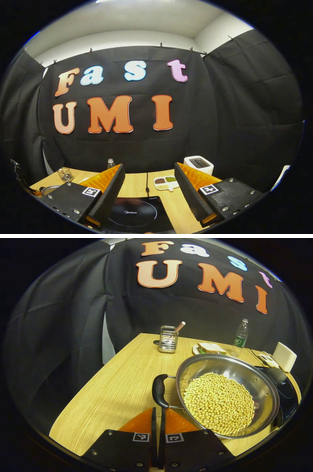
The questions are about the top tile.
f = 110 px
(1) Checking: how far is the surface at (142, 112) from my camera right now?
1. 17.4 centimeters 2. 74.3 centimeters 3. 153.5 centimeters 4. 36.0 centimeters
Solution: 2
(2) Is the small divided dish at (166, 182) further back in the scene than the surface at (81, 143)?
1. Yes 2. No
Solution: 2
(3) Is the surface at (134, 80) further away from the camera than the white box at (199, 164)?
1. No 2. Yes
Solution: 2
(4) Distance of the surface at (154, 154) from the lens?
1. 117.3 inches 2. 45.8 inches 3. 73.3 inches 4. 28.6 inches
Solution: 4
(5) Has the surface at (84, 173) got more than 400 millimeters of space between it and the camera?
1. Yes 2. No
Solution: 1
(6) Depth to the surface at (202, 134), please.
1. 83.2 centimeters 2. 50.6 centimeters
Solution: 1
